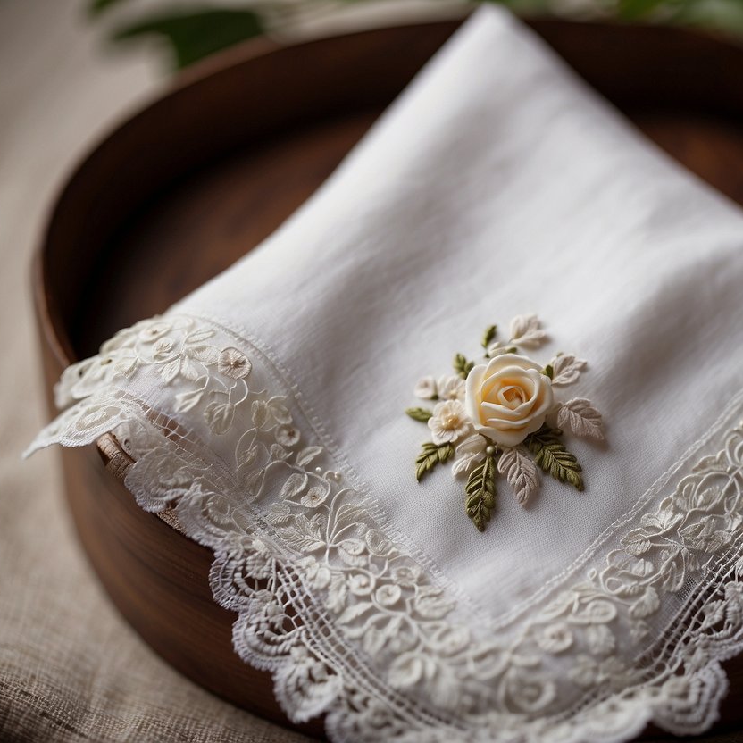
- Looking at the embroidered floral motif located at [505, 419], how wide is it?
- roughly 1.6 in
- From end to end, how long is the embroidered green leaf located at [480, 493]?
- roughly 0.6 in
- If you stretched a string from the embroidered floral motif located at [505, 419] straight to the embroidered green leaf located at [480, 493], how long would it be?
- roughly 0.6 in
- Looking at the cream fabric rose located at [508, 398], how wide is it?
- roughly 0.7 in
